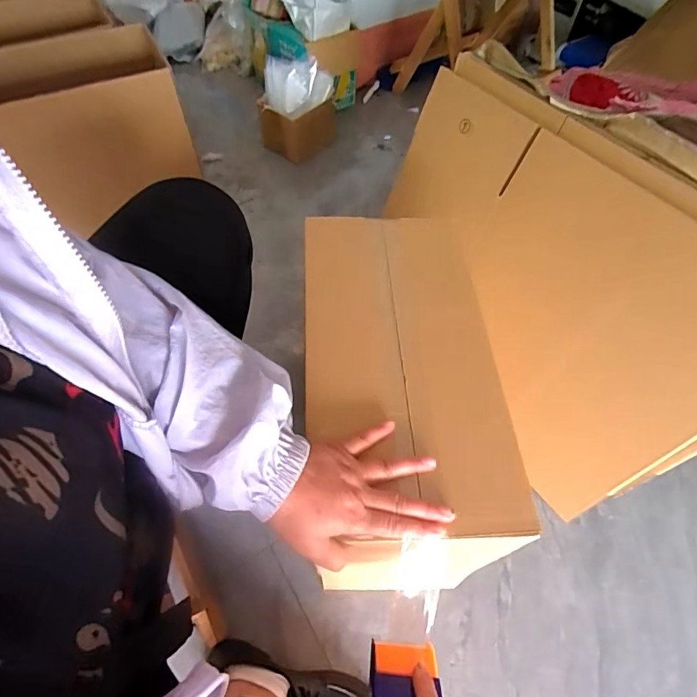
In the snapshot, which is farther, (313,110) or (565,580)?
(313,110)

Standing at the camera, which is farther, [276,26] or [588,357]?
[276,26]

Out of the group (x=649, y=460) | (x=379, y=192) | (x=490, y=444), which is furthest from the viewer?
(x=379, y=192)

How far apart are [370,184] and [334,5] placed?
18.33 inches

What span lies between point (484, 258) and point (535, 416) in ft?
0.95

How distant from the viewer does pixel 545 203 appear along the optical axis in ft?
2.16

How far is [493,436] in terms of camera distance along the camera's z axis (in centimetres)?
46.2

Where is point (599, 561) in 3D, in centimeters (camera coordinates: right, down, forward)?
(42.2, 35.8, 73.5)

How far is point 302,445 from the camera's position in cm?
38.3

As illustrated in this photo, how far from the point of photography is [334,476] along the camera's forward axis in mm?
384

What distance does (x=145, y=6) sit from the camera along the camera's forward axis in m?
1.62

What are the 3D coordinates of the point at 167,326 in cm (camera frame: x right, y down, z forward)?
(-14.1, -1.7, 34.2)

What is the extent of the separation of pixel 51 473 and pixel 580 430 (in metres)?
0.73

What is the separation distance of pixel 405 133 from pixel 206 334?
1.33 metres

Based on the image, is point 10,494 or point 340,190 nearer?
point 10,494

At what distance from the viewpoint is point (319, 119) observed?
1.27m

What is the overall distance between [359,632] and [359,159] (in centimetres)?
122.5

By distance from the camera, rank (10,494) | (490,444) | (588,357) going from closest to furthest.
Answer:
(10,494) < (490,444) < (588,357)

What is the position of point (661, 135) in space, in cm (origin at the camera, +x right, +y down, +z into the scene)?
(34.7, -23.6, 48.6)

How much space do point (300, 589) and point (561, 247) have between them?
0.67 m

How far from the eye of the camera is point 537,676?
2.079 ft

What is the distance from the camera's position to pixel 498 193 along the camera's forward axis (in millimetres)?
685

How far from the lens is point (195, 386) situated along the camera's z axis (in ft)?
1.09
